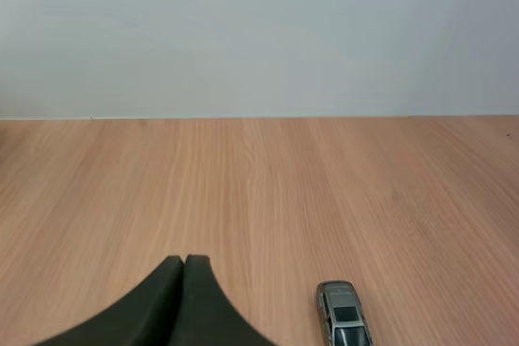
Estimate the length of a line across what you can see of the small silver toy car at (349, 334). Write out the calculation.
Actual size ~ 2.6 cm
Endpoints: (325, 340), (368, 330)
Size in the image = sqrt((368 - 325)**2 + (340 - 330)**2) = 44 px
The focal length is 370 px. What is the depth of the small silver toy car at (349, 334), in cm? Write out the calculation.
Distance = focal length * actual size / size in the image = 370 * 2.6 / 44 = 21.9 cm
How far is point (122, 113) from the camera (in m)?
0.482
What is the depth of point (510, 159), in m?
0.395
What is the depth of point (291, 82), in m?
0.457
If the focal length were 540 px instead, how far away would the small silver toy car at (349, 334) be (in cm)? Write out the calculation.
Distance = focal length * actual size / size in the image = 540 * 2.6 / 44 = 31.9 cm
